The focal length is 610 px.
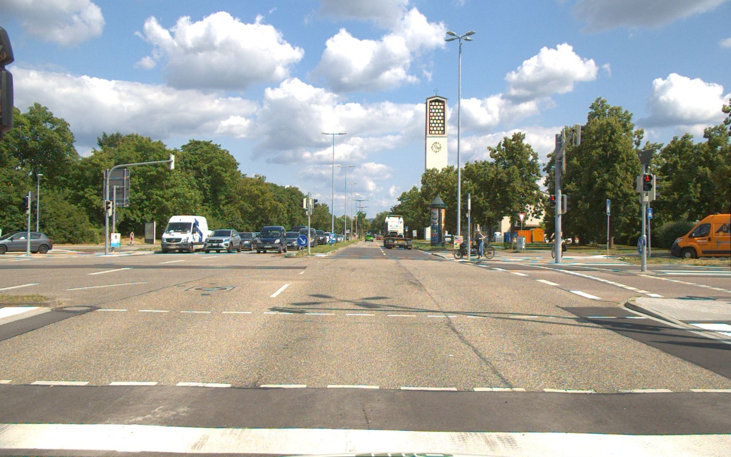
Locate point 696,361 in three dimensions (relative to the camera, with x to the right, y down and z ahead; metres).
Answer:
(3.76, 1.50, 7.11)

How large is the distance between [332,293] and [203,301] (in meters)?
2.84

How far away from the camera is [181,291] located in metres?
13.5

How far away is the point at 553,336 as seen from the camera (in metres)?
8.72

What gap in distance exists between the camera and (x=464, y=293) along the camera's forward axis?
1406 cm

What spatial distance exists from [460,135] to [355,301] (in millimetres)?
30805

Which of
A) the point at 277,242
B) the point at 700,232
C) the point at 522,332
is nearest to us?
the point at 522,332

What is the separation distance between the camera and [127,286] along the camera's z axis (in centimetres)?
1459

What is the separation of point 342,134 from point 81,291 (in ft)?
148

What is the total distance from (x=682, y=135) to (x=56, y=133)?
6135 centimetres

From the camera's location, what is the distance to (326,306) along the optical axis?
1138cm

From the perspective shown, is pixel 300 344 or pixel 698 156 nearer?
pixel 300 344

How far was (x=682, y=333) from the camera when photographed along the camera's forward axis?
29.4 ft

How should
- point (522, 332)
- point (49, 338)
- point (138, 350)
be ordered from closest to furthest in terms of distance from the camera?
point (138, 350) < point (49, 338) < point (522, 332)

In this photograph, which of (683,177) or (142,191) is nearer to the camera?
(683,177)

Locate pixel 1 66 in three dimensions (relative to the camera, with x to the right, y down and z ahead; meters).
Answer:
(-2.32, -0.95, 3.85)

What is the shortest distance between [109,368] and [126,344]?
1285 mm

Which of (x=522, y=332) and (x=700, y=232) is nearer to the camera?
(x=522, y=332)

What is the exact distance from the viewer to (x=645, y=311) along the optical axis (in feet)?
36.2

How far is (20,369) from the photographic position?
638 centimetres

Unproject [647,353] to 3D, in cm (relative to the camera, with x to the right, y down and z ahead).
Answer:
(339, 151, 757)

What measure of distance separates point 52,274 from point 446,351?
50.2 feet

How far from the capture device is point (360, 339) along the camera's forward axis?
324 inches
